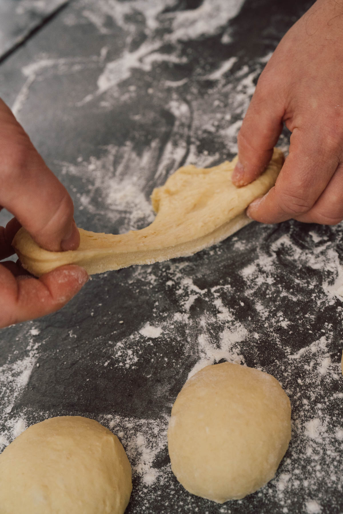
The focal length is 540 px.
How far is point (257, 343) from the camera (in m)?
0.313
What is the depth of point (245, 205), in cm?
35.0
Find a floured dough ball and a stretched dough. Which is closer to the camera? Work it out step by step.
Floured dough ball: pixel (228, 431), depth: about 26.1 cm
Stretched dough: pixel (172, 226), depth: about 35.2 cm
Depths: 26.1 < 35.2
Answer: floured dough ball
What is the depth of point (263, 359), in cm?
30.7
